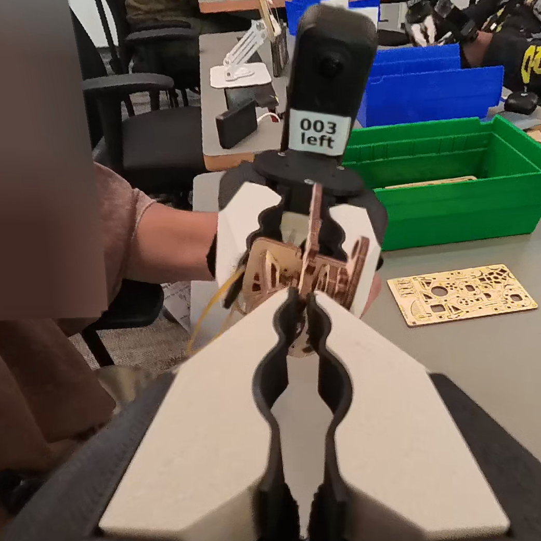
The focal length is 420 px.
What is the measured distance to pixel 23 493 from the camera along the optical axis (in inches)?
11.65

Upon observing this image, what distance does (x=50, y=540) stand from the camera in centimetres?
6.0

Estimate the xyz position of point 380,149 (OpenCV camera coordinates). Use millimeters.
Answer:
(188, -192, 726)

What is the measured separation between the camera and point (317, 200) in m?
0.20

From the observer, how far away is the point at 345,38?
0.25 metres

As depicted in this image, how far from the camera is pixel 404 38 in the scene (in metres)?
1.54

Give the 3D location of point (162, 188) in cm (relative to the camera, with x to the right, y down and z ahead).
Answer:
(-31.7, -22.8, 135.5)

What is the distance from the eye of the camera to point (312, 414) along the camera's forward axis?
40.0 cm

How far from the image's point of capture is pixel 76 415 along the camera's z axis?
0.38 meters

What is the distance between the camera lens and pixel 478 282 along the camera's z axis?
20.92 inches

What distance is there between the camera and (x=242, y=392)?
0.09 metres

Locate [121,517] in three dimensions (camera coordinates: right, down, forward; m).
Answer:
(-0.023, 0.039, 0.062)

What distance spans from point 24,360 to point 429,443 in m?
0.36
